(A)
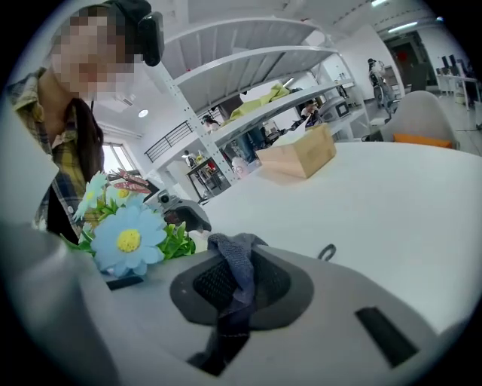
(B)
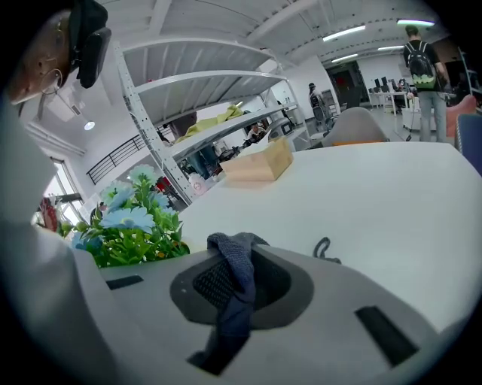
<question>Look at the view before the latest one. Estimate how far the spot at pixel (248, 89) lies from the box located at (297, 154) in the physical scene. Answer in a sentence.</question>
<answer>I get 54.0in.</answer>
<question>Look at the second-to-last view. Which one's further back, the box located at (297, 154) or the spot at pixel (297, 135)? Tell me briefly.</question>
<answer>The spot at pixel (297, 135).</answer>
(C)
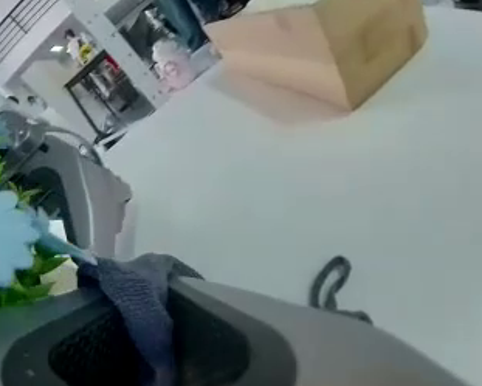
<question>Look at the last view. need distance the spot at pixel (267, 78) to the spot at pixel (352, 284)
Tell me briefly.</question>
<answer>About 8.7in apart.</answer>
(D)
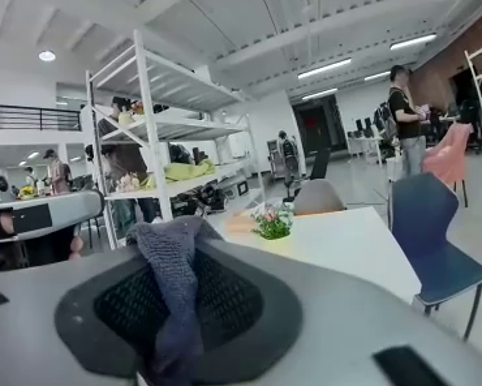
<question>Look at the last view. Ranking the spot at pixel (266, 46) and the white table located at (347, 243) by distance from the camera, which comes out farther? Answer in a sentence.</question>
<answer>My answer is the spot at pixel (266, 46).</answer>
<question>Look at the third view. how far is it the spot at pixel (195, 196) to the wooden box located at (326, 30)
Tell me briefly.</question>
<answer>Close to 6.1in.</answer>
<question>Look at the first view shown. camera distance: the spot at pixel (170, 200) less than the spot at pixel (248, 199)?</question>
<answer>Yes.</answer>
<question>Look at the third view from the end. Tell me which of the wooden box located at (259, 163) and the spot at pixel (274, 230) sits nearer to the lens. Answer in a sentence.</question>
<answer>The spot at pixel (274, 230) is the nearer one.</answer>
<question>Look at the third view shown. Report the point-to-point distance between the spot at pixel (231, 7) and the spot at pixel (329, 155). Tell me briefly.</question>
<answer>approx 37.4in</answer>
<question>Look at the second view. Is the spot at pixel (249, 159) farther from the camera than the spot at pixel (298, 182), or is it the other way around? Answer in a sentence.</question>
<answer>The spot at pixel (249, 159) is farther.</answer>
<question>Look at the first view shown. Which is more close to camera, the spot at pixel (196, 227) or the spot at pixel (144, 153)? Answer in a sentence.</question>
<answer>Pretty sure it's the spot at pixel (196, 227).</answer>
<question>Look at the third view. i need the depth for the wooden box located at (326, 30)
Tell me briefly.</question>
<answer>5.1in, roughly.</answer>
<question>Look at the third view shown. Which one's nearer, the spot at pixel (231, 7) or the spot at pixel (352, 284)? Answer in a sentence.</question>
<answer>The spot at pixel (352, 284) is closest.</answer>
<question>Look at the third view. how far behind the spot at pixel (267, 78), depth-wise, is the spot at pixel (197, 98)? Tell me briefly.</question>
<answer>3.5in.</answer>
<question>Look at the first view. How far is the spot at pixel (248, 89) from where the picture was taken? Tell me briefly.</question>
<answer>Somewhere near 41.2in.</answer>
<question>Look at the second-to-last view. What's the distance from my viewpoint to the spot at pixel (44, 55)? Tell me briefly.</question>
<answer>Around 181.6in.</answer>
